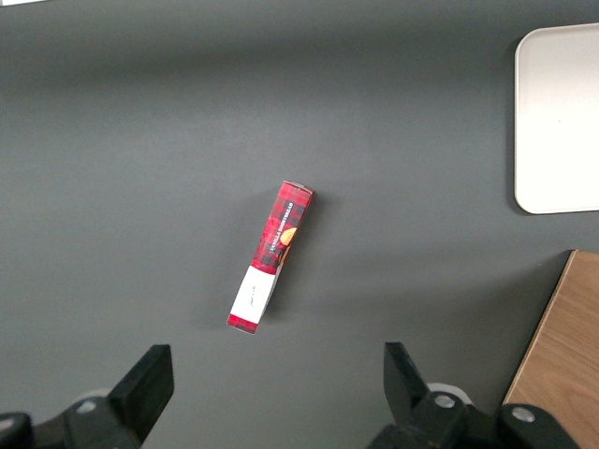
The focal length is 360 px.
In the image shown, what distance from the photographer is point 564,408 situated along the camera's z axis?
485 mm

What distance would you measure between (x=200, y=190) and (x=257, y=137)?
11.7 centimetres

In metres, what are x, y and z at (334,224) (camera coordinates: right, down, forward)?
(0.049, -0.007, 0.549)

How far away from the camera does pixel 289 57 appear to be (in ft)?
1.701

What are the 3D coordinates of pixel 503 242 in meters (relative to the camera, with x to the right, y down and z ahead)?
(0.303, 0.020, 0.545)

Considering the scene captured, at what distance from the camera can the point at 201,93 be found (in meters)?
0.530

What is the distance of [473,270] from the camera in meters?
0.552

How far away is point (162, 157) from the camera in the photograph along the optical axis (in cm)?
54.4

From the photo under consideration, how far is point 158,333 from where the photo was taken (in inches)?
23.44

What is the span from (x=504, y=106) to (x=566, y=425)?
17.59 inches

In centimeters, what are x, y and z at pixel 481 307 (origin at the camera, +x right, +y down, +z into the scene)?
(27.8, 12.1, 56.0)

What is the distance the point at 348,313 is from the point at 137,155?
1.325 feet

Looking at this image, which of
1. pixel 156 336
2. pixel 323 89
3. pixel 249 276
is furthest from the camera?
pixel 156 336

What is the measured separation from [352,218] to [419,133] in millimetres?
157

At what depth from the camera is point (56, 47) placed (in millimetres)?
527

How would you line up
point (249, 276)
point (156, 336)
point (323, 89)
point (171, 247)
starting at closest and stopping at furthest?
1. point (249, 276)
2. point (323, 89)
3. point (171, 247)
4. point (156, 336)

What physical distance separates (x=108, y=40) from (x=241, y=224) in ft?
1.081

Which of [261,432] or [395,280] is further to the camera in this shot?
[261,432]

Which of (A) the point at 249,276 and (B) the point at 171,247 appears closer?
(A) the point at 249,276

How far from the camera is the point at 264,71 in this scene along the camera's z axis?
523 mm

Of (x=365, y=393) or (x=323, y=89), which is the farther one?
(x=365, y=393)

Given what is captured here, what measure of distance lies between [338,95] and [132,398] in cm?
49.2

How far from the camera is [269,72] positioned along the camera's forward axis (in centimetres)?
52.3
